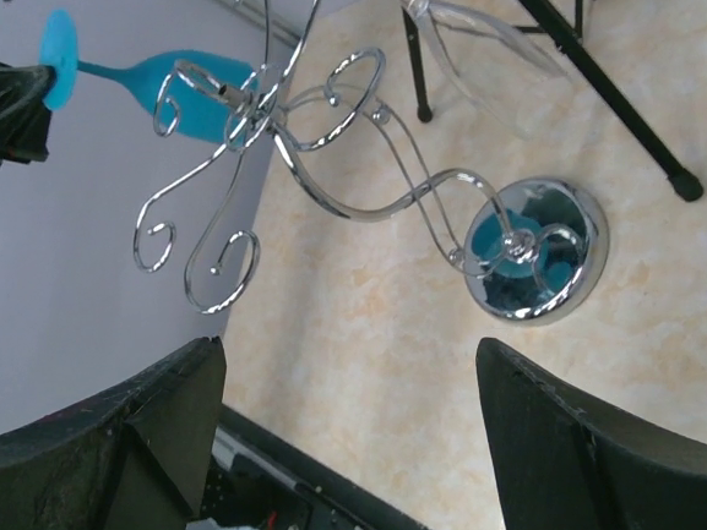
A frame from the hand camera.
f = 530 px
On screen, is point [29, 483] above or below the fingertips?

Below

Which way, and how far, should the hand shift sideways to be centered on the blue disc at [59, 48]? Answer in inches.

Left 8.9 inches

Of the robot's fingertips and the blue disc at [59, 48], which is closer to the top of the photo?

The blue disc at [59, 48]

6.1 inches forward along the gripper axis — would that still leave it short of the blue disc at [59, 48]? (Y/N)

Y

